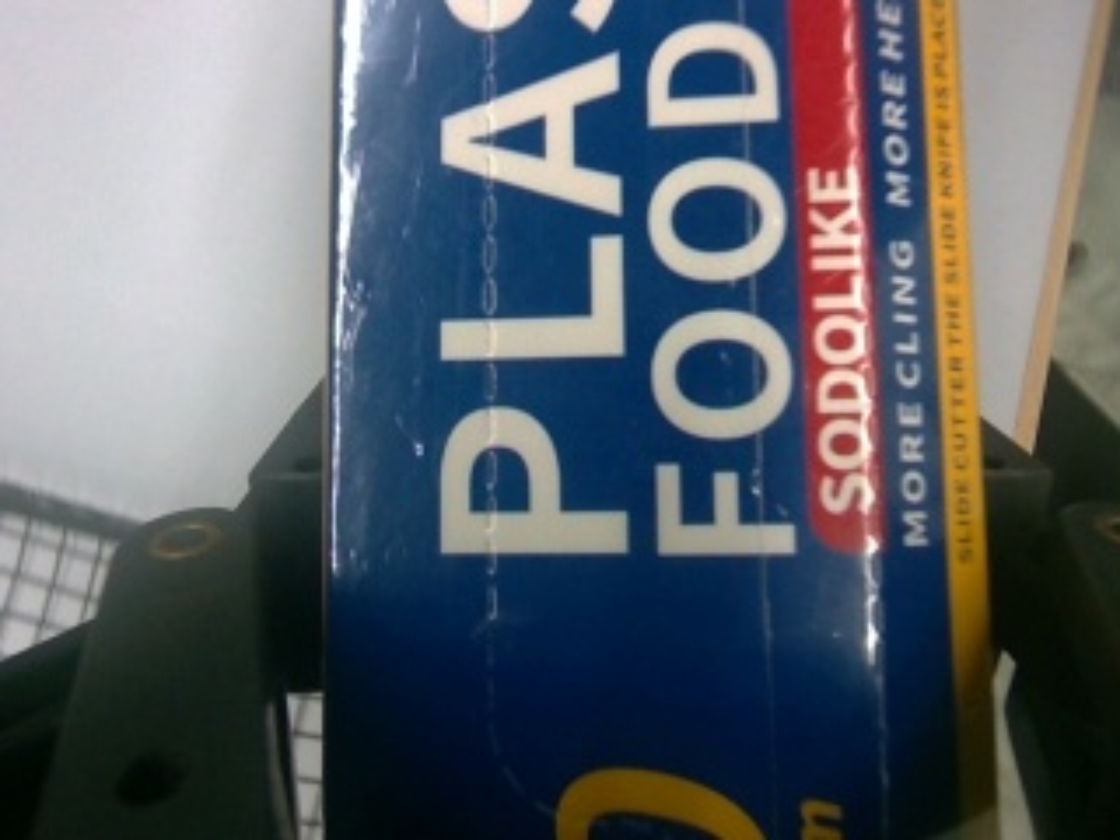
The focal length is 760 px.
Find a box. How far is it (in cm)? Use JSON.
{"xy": [649, 351], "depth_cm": 7.4}
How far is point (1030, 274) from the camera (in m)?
0.254
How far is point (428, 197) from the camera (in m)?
0.079
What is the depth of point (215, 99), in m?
0.277
